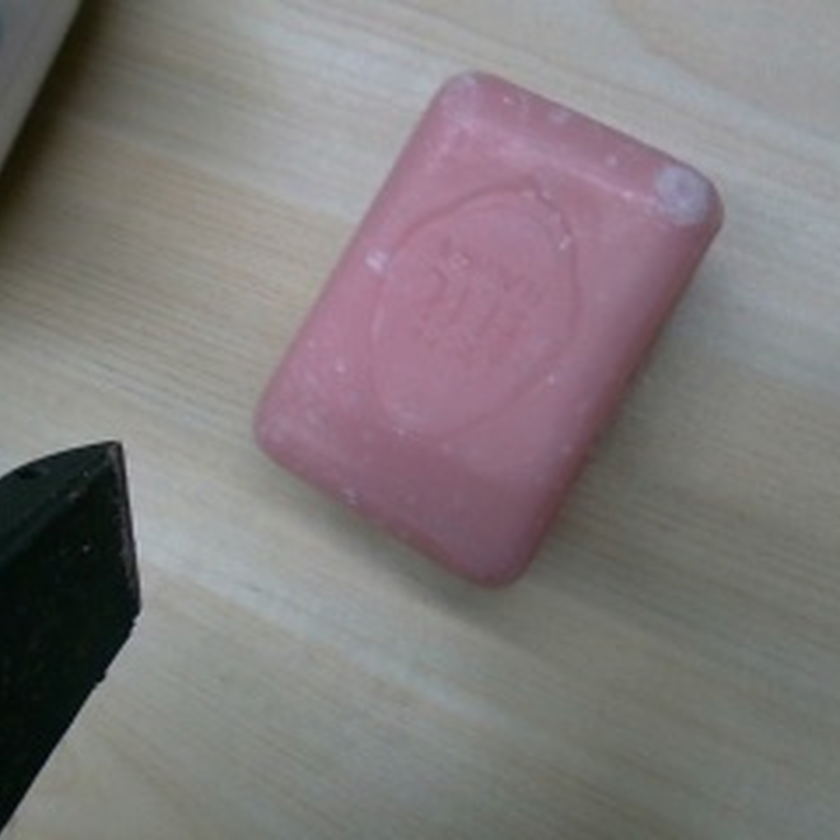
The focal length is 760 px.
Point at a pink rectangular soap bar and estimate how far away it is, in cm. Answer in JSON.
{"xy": [533, 236], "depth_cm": 12.1}
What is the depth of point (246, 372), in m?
0.159
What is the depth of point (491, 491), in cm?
11.9
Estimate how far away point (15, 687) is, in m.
0.067
